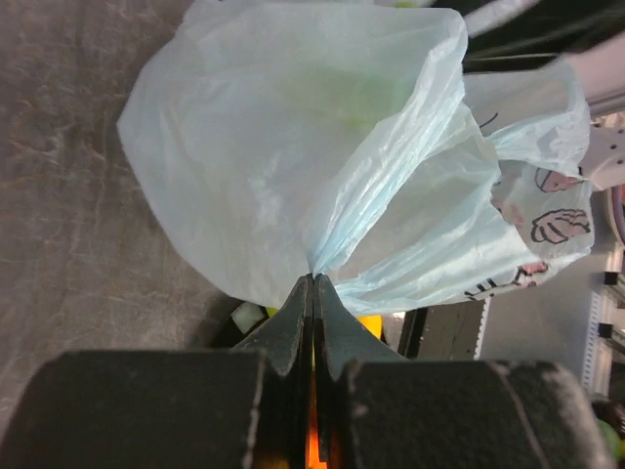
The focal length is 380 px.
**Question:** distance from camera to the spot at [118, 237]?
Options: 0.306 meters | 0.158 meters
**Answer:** 0.306 meters

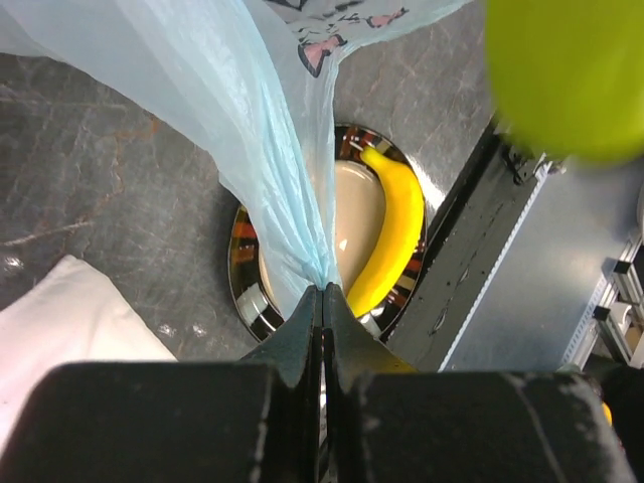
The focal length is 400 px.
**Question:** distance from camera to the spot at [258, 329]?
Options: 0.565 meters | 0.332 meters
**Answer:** 0.332 meters

